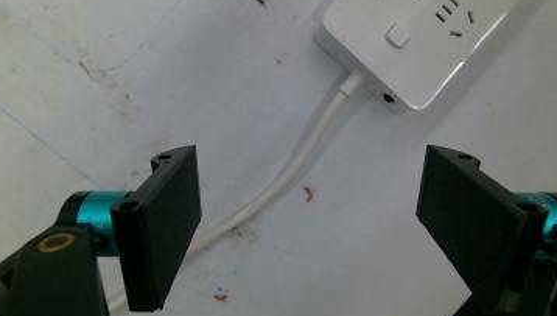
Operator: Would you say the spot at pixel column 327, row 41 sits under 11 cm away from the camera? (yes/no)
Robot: No
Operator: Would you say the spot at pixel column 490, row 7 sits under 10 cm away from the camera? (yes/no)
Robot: No
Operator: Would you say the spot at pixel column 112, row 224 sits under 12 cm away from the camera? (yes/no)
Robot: Yes
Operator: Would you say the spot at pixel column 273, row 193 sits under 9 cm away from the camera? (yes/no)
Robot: No
